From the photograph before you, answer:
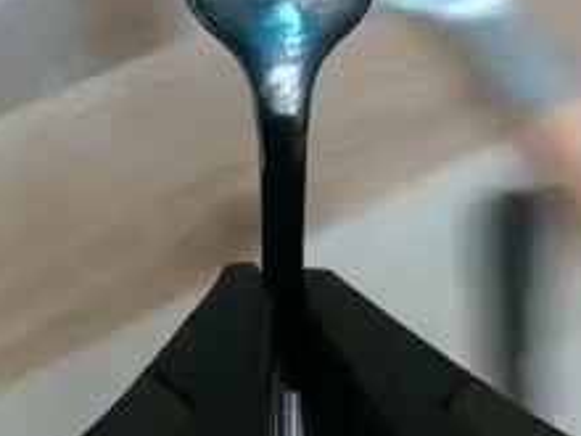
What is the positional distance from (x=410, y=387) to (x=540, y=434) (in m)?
0.011

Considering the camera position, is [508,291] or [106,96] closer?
[106,96]

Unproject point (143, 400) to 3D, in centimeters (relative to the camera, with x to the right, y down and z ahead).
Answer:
(-1.2, 1.5, 7.1)

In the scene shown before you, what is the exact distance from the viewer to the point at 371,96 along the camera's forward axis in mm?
164

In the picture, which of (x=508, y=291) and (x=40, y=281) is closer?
(x=40, y=281)

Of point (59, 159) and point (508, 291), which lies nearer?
point (59, 159)

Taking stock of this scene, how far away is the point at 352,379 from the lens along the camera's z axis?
7.7 centimetres

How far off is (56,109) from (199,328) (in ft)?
0.234

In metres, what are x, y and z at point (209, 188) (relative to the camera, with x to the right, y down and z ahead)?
(-0.015, -0.005, 0.154)

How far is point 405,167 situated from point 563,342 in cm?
5.1

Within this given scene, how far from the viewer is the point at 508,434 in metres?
0.067

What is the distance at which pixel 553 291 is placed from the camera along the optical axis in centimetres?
18.1

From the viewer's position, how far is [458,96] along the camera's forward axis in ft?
0.558

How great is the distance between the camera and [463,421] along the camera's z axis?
2.73 inches

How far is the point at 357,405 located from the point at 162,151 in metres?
0.085

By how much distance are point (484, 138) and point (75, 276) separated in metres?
0.084

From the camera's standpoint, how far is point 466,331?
0.175 m

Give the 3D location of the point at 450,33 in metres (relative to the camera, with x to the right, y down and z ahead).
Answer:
(0.031, -0.036, 0.168)

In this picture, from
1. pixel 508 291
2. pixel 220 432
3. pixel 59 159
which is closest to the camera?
pixel 220 432

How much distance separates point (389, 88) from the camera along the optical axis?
16.5 centimetres

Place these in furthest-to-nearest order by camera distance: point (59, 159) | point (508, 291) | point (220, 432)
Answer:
point (508, 291)
point (59, 159)
point (220, 432)

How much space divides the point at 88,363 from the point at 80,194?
30 millimetres

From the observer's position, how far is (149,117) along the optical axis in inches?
5.87
